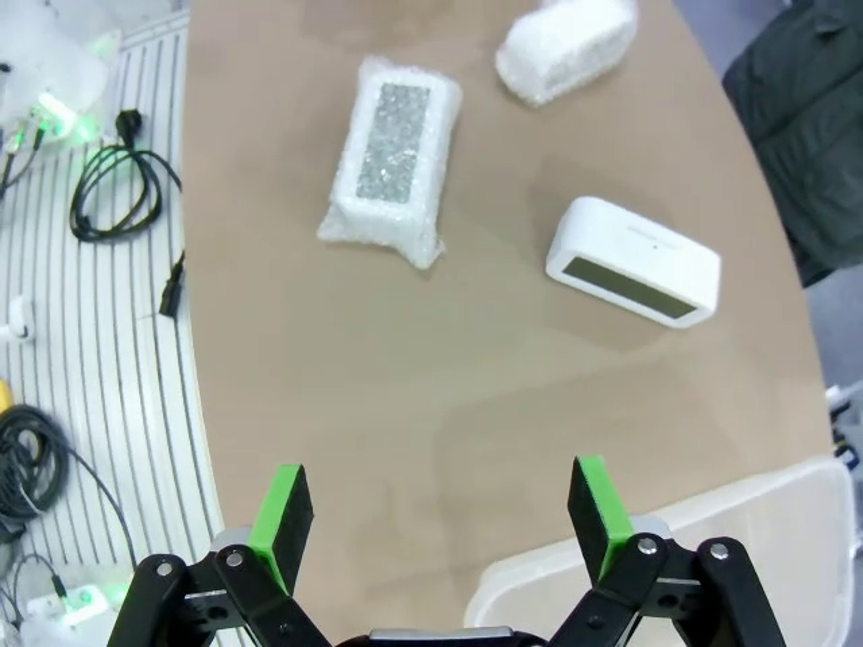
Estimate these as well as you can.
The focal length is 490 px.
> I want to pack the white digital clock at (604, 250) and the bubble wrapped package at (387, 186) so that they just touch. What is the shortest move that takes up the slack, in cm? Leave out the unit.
8
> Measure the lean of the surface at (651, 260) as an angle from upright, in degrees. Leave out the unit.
89
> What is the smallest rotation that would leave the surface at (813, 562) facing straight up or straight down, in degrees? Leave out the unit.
83
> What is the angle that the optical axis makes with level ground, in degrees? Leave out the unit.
79
